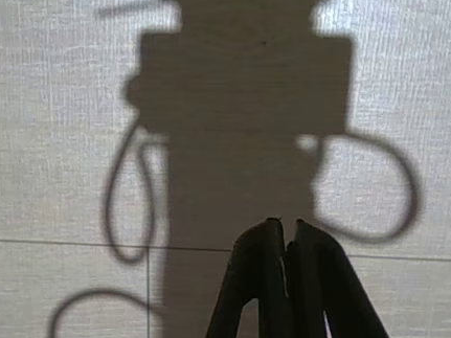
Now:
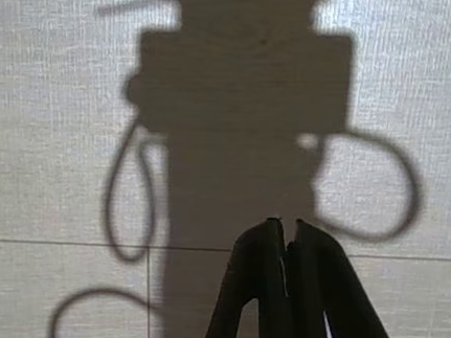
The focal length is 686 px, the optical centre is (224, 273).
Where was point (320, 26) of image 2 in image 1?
[320, 27]
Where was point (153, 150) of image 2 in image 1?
[153, 150]
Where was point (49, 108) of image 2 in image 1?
[49, 108]
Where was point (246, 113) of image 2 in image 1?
[246, 113]
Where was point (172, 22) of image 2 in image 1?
[172, 23]
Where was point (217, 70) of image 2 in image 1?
[216, 71]
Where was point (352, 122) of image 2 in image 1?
[351, 123]
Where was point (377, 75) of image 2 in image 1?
[376, 76]
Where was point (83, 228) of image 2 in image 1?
[82, 228]
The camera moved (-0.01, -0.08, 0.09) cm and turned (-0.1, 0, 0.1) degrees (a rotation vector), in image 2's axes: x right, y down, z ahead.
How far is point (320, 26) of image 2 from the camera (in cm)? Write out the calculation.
Match in image 1: (320, 27)
Lens distortion: small
Without the rotation = (320, 27) rotated by (0.1, 0, -0.1) degrees = (320, 25)
Shift in y = 25 - 26 = -1 px, too small to triangulate
Depth by eye: about 40.5 cm
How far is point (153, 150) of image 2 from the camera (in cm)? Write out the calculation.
Match in image 1: (153, 150)
Lens distortion: small
Without the rotation = (153, 150) rotated by (0.1, 0, -0.1) degrees = (153, 149)
Shift in y = 149 - 150 = -1 px, too small to triangulate
Depth by eye: about 43.6 cm
